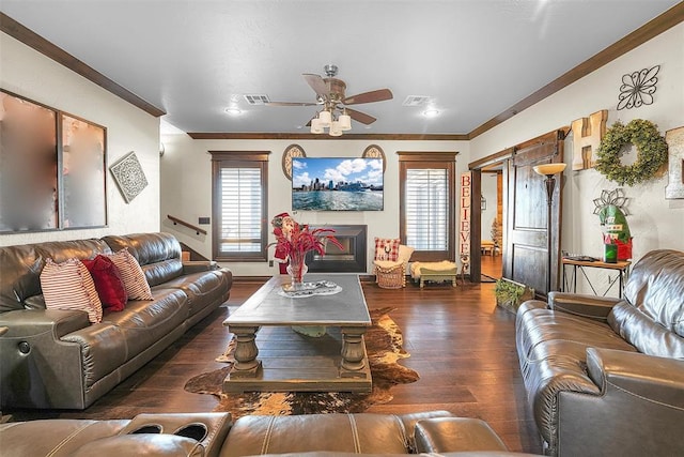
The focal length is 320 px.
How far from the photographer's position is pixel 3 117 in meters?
2.61

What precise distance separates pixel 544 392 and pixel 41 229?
13.3ft

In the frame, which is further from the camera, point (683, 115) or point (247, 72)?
point (247, 72)

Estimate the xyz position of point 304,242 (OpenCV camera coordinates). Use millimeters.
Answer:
(-356, 130, 3045)

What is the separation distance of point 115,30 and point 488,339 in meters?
4.49

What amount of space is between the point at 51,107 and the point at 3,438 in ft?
10.9

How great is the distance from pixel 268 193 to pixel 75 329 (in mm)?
4349

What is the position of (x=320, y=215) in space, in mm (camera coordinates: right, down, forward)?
(-428, -250, 6336)

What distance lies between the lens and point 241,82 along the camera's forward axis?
3.80 metres

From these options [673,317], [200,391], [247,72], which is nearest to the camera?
[673,317]

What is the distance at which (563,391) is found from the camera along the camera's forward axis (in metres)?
1.47

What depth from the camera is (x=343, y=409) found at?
2.16m

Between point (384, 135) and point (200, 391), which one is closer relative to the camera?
point (200, 391)

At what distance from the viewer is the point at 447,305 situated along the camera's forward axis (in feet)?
15.4

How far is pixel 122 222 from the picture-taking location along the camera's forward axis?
13.9 feet

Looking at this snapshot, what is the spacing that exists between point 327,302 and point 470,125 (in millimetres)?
4446

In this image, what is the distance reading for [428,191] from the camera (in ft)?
21.0

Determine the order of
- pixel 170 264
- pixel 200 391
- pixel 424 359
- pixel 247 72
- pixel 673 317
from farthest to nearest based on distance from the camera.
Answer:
pixel 170 264 → pixel 247 72 → pixel 424 359 → pixel 200 391 → pixel 673 317

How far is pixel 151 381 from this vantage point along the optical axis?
8.31 ft

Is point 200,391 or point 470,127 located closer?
point 200,391

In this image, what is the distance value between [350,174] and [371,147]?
0.70 metres

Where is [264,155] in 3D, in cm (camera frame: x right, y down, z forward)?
(-149, -140, 626)

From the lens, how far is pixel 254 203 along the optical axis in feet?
20.8
